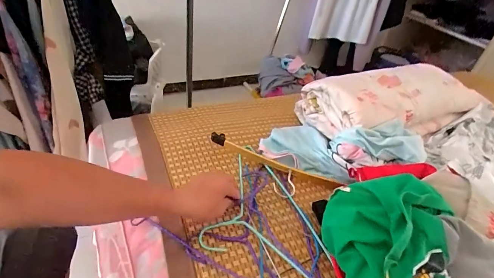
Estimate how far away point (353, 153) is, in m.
0.665
